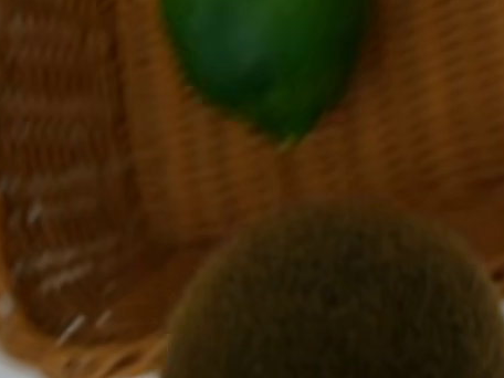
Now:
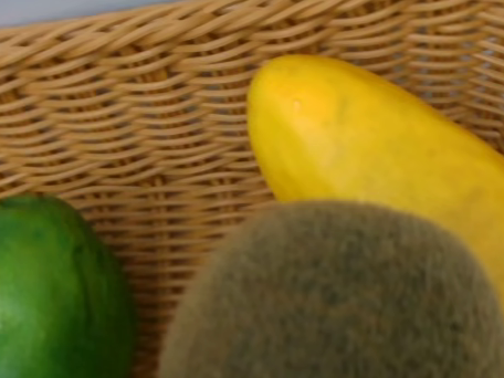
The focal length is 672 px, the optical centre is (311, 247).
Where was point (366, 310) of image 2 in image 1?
moved
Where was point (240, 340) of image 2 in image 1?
moved
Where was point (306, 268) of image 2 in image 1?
moved
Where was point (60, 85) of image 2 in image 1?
out of view
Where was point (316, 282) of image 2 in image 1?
moved
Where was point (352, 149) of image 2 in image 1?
out of view
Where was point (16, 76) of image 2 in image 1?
out of view
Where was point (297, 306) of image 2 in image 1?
moved
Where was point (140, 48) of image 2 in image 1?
out of view
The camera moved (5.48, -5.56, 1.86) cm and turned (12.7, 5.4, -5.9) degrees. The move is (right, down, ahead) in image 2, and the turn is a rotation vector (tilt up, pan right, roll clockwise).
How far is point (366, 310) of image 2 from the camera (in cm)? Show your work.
In image 1: it moved, so can't triangulate
Depth by eye ≈ 10.5 cm
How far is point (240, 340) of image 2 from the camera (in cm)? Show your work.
In image 1: it moved, so can't triangulate
Depth by eye ≈ 10.5 cm
